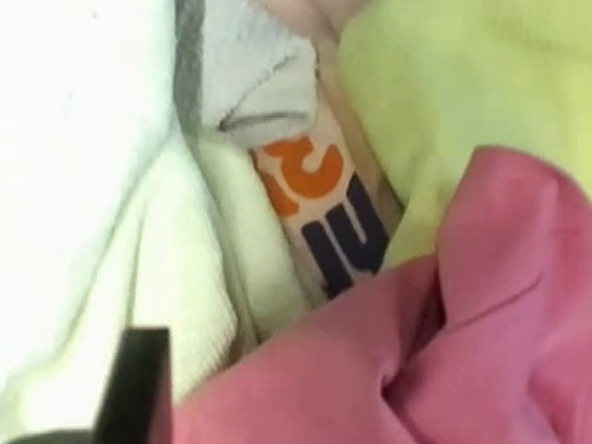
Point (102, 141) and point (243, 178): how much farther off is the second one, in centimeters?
Approximately 6.8 cm
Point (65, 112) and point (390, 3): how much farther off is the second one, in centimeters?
Approximately 10.0 cm
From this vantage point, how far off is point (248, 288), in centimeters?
Approximately 36.4 cm
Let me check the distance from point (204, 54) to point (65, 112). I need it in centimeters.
Approximately 9.0 cm
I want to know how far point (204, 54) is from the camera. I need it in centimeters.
Approximately 37.2 cm
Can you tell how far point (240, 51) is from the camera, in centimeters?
Approximately 37.3 cm
